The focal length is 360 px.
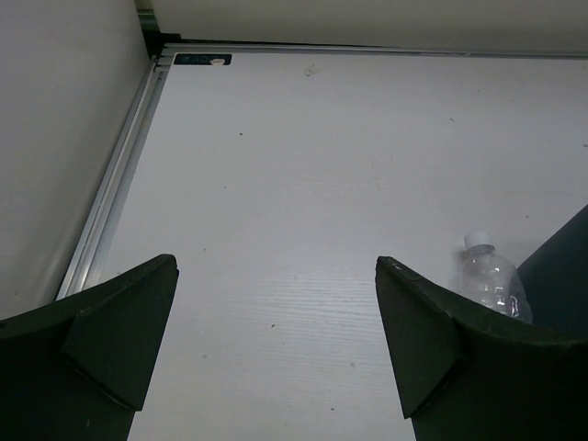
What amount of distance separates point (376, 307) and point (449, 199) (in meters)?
0.201

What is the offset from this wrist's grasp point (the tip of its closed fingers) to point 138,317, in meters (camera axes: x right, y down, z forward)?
(-0.042, 0.013, -0.034)

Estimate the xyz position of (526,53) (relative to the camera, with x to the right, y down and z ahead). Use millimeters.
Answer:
(461, -327, 685)

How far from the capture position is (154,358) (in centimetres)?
12.9

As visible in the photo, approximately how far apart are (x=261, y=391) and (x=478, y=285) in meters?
0.279

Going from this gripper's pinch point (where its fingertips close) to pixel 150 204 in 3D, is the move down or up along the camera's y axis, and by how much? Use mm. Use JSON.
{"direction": "up", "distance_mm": 45}

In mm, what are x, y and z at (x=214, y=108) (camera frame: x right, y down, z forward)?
(-125, -198, 620)

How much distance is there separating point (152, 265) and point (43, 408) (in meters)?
0.061

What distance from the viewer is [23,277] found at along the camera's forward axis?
0.443 m

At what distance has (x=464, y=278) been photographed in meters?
0.449

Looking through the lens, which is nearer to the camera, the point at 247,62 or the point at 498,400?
the point at 498,400

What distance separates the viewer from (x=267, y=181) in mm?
540

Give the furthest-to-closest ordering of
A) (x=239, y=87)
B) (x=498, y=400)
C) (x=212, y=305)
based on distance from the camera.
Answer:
(x=239, y=87) → (x=212, y=305) → (x=498, y=400)

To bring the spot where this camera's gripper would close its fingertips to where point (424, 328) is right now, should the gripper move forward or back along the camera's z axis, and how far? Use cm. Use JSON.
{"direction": "back", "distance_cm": 5.3}

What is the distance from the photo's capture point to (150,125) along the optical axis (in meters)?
0.608

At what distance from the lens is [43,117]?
45.6cm

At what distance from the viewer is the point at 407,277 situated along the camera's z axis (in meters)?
0.116

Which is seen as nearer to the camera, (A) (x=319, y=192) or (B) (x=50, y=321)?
(B) (x=50, y=321)

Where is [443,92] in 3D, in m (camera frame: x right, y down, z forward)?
(0.275, -0.232, 0.630)

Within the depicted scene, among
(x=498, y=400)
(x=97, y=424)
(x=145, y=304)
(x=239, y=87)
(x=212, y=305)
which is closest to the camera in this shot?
(x=498, y=400)

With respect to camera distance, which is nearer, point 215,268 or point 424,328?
point 424,328

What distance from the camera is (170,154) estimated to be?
22.42 inches

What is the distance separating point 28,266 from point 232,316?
267 mm

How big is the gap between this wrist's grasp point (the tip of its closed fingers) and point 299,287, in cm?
31.3

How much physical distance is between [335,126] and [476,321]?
0.546m

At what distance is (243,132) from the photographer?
23.20 inches

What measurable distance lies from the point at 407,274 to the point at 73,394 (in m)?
0.098
